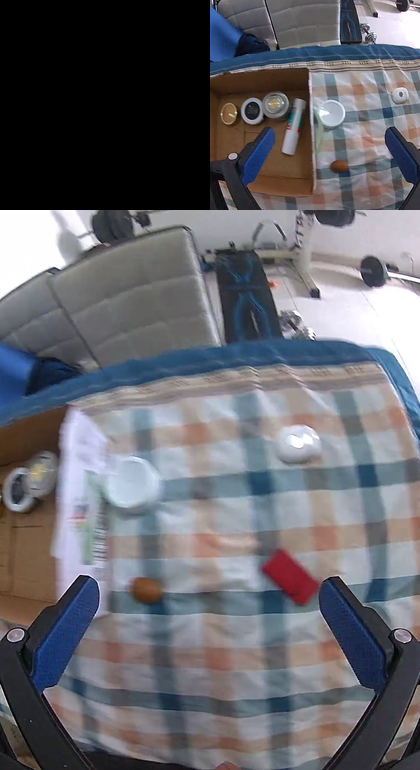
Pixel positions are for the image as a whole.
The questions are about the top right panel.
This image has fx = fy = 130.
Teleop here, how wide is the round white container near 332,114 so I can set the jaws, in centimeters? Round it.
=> About 6 centimeters.
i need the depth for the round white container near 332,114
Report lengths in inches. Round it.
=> I'd say 12 inches.
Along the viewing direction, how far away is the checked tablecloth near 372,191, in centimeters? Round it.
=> Maybe 25 centimeters.
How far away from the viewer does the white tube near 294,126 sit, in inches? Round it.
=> Depth: 11 inches.
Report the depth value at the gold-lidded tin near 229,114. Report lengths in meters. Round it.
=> Roughly 0.29 meters from the viewpoint.
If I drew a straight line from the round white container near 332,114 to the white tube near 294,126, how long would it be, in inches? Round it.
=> Around 4 inches.
